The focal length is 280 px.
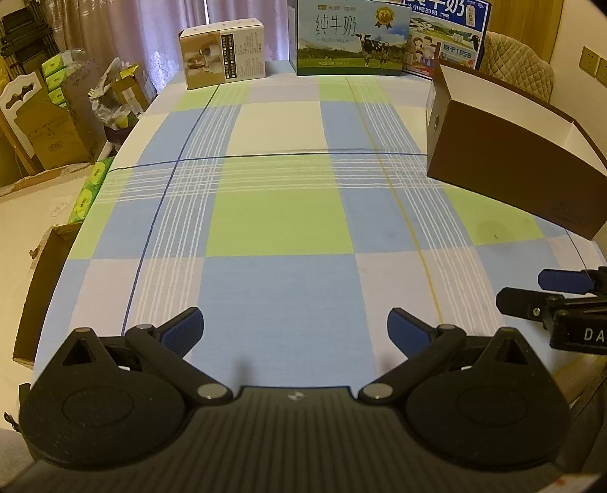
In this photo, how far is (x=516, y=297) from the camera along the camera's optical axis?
0.145 metres

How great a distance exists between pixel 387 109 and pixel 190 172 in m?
0.373

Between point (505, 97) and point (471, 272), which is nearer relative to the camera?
point (471, 272)

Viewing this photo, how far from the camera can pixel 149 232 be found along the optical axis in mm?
295

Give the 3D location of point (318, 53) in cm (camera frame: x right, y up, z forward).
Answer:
(4.8, 42.4, 53.4)

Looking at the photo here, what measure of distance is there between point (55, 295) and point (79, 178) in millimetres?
827

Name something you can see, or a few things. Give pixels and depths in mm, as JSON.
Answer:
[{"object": "checked tablecloth", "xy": [280, 224], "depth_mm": 300}, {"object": "small product box", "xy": [223, 53], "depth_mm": 493}, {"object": "milk carton", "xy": [351, 42], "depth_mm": 519}]

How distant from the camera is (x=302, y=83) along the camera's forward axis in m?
0.544

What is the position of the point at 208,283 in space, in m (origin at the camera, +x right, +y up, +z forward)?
(-0.082, -0.038, 0.254)

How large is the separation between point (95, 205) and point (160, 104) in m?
0.304

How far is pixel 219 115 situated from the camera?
45.7 cm

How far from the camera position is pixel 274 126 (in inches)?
16.87

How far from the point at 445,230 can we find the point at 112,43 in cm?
180.3

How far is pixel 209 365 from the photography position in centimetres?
20.6

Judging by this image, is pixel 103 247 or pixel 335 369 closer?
pixel 335 369

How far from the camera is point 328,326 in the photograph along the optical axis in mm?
229

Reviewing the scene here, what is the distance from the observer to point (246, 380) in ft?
0.657

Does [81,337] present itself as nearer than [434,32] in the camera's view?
Yes
